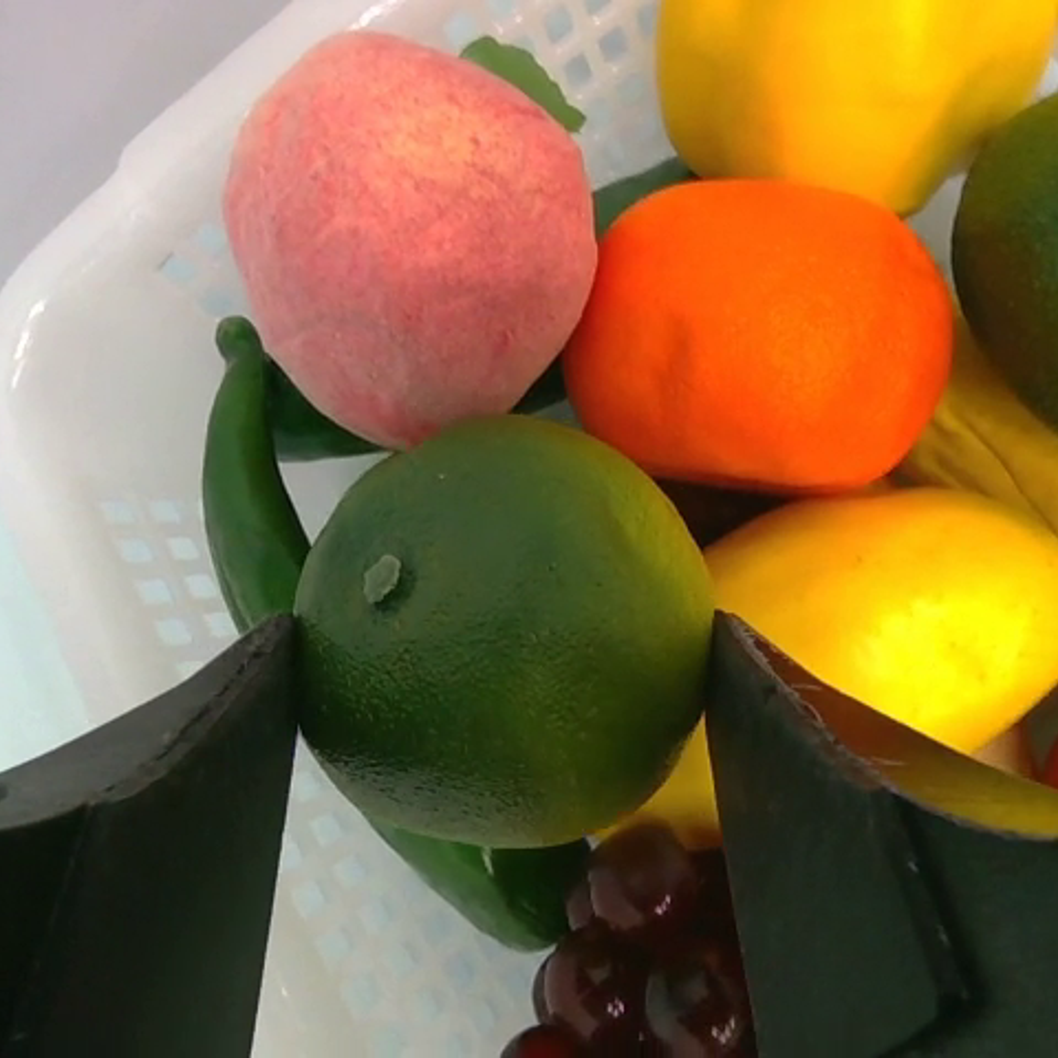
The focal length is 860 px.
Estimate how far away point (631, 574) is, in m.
0.124
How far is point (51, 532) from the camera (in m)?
0.173
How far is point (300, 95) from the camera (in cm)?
14.2
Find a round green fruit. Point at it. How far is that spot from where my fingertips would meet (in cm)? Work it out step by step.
Where the fingertips would meet: pixel (508, 638), depth ~ 14.9 cm
Round green fruit: pixel (501, 629), depth ~ 11.9 cm
Ahead = object depth - fingertip depth = 11.9 - 14.9 = -3.0 cm
Right of the fingertips ~ -0.1 cm
Down from the fingertips ~ -0.5 cm
Straight-line distance = sqrt(ahead**2 + right**2 + down**2) = sqrt((-3.0)**2 + (-0.1)**2 + (-0.5)**2) = 3.0 cm
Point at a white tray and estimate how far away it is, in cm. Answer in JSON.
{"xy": [71, 419], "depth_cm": 17.8}
